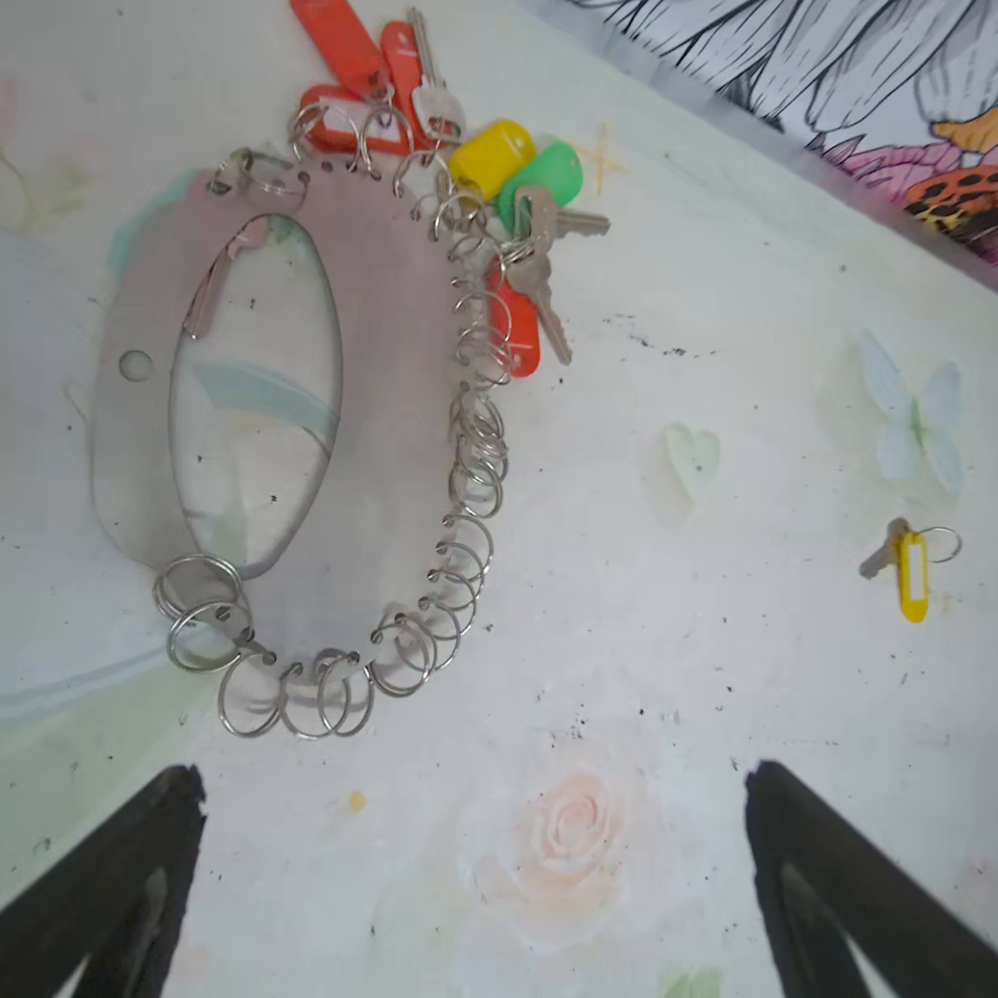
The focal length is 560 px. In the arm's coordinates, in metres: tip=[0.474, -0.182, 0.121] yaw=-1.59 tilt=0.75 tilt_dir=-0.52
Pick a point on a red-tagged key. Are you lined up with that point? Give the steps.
Red-tagged key: pixel (365, 71)
Where the gripper would land if lowered straight down: (342, 696)
Error right in the picture: about -0.001 m
Error up in the picture: about 0.216 m
Picture right, in the arm's axes = (cos(yaw), sin(yaw)) = (cos(-1.59), sin(-1.59)) = (-0.019, -1.000)
Picture up, in the arm's axes = (-sin(yaw), cos(yaw)) = (1.000, -0.019)
Move = error right * picture right + error up * picture up = -0.001 * (-0.019, -1.000) + 0.216 * (1.000, -0.019) = (0.216, -0.003) m
Goal = tip + move = (0.474, -0.182) + (0.216, -0.003) = (0.690, -0.185) m
Distance to move = sqrt(0.216^2 + (-0.003)^2) = 0.216 m
Lined up (within 0.02 m)? 0.216 >= 0.02, so no
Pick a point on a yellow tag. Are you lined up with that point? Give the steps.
Yellow tag: pixel (914, 545)
Where the gripper would land if lowered straight down: (342, 696)
Error right in the picture: about 0.323 m
Error up in the picture: about 0.053 m
Picture right, in the arm's axes = (cos(yaw), sin(yaw)) = (cos(-1.59), sin(-1.59)) = (-0.019, -1.000)
Picture up, in the arm's axes = (-sin(yaw), cos(yaw)) = (1.000, -0.019)
Move = error right * picture right + error up * picture up = 0.323 * (-0.019, -1.000) + 0.053 * (1.000, -0.019) = (0.047, -0.324) m
Goal = tip + move = (0.474, -0.182) + (0.047, -0.324) = (0.521, -0.506) m
Distance to move = sqrt(0.047^2 + (-0.324)^2) = 0.327 m
Lined up (within 0.02 m)? 0.327 >= 0.02, so no
